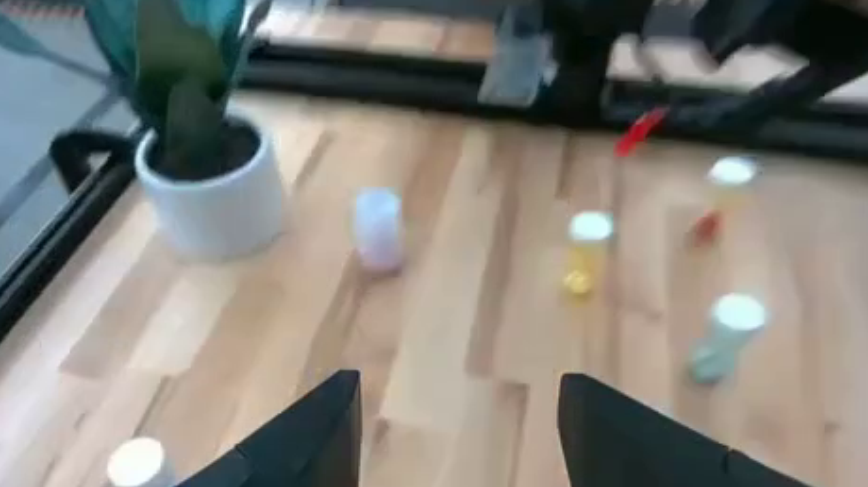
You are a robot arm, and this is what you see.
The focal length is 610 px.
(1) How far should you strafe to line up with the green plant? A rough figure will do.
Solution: left 136 millimeters
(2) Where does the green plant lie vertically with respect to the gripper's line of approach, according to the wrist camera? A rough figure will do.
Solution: up 71 millimeters
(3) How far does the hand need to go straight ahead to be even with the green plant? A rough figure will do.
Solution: 253 millimeters
